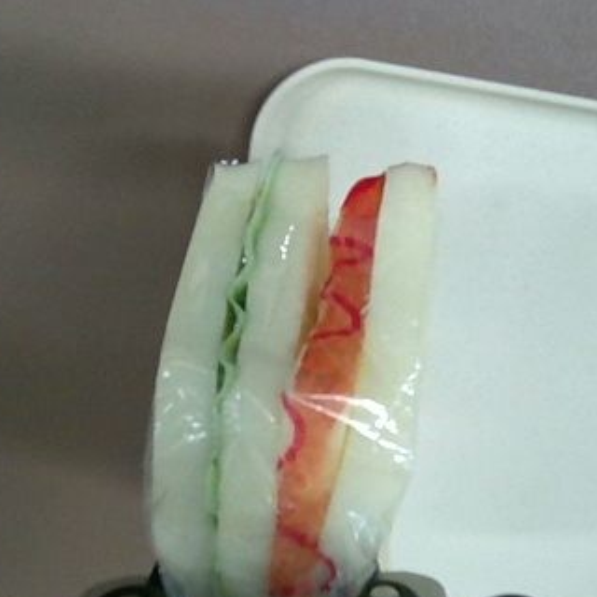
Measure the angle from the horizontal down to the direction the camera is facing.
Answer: Around 71°
